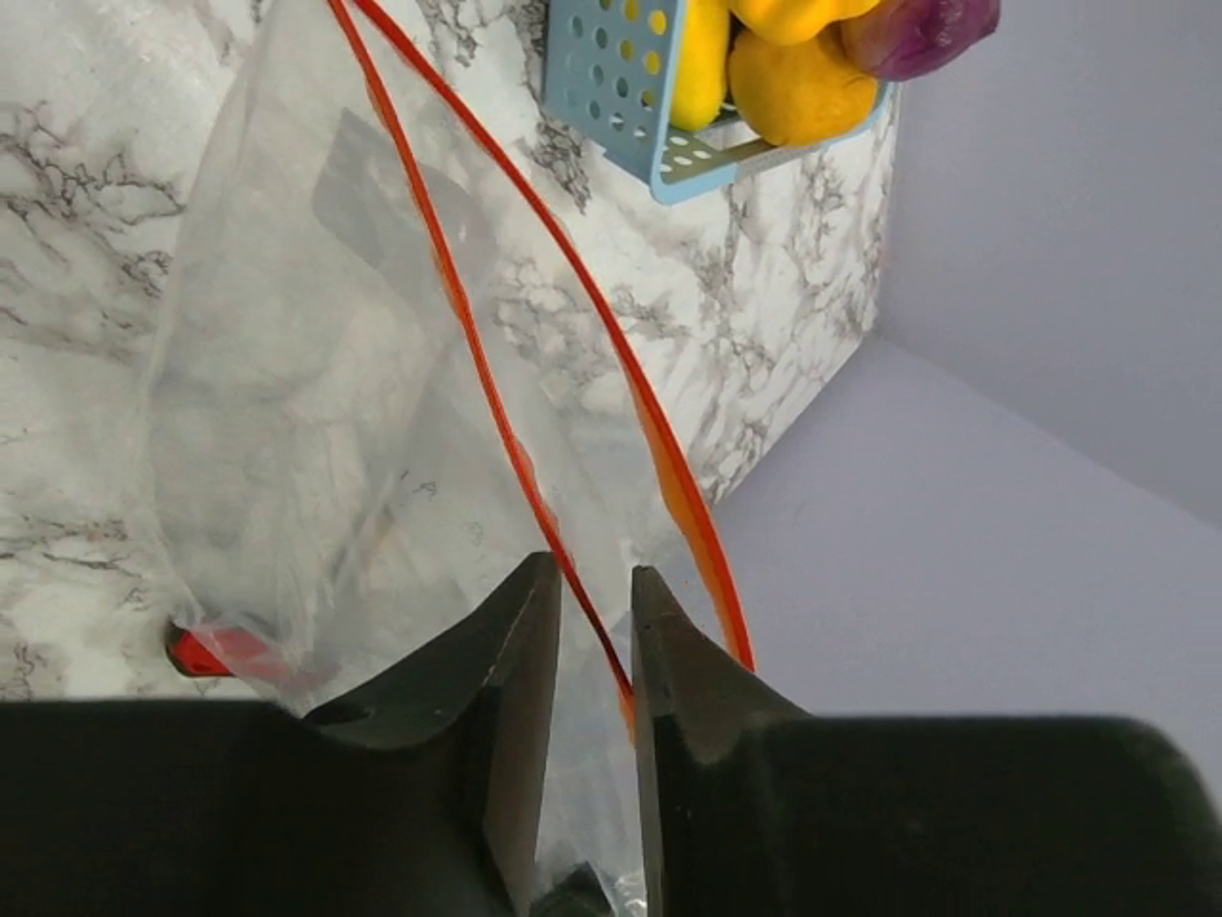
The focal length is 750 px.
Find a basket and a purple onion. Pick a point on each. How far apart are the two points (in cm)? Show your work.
Basket: at (613, 48), depth ≈ 31.1 cm
Purple onion: at (902, 39), depth ≈ 30.2 cm
Gap in the image plane ≈ 11.8 cm
Depth gap = 31.1 - 30.2 = 0.9 cm
Straight-line distance = sqrt(gap in the image plane^2 + depth gap^2) = sqrt(11.8^2 + 0.9^2) = 11.8 cm
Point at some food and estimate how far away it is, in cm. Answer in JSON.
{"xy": [799, 94], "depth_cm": 33.7}
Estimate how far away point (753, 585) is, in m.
0.915
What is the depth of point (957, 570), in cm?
86.6
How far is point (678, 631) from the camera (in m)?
0.095
